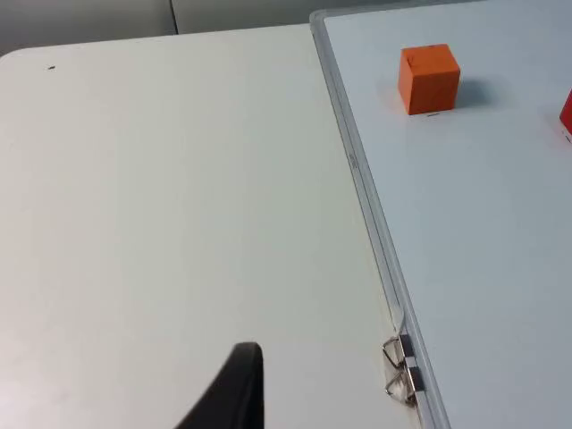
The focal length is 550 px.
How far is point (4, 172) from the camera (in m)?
0.580
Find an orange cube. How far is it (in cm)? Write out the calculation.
Pixel: (429, 79)
Edge pixels: (425, 45), (432, 112)
Apparent size = √((432 − 425)² + (112 − 45)²) = 67 px
Actual size ≈ 7.1 cm
Depth = focal length × actual size ÷ apparent size = 550 × 7.1 ÷ 67 = 58.3 cm
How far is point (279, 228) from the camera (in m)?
0.514
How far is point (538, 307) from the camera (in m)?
0.441
